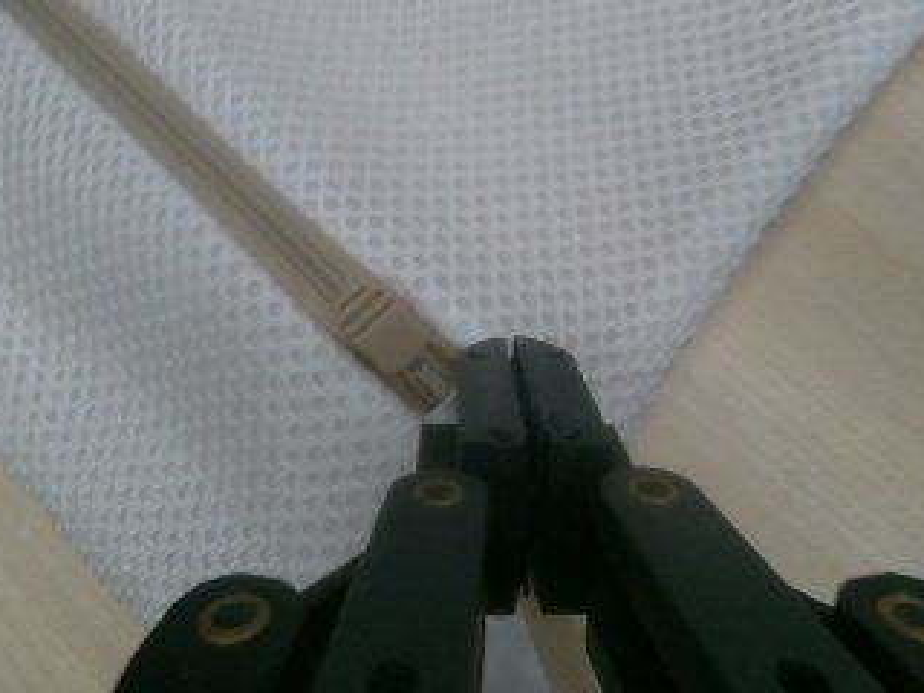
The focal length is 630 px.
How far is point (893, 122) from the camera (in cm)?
12.5
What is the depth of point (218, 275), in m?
0.112
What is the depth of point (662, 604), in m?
0.054
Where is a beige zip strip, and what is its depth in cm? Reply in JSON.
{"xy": [397, 342], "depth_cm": 10.3}
